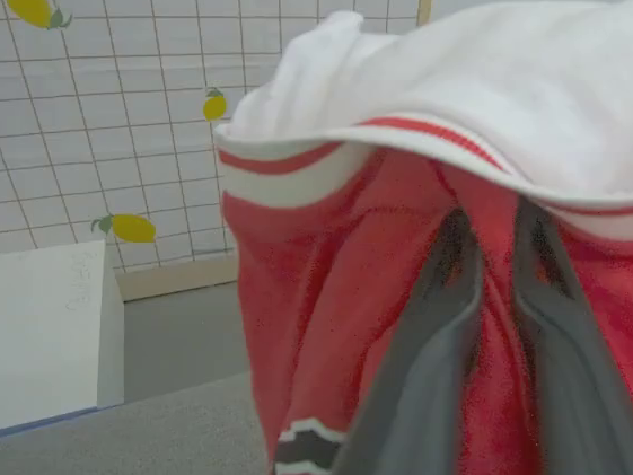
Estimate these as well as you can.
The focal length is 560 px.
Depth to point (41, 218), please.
Approximately 0.875 metres.

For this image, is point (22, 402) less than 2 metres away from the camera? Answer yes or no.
yes

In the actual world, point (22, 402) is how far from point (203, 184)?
Approximately 0.346 metres.

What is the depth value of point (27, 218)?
0.873 metres.

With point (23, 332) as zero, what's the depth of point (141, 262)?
Point (141, 262) sits 0.167 metres further back.

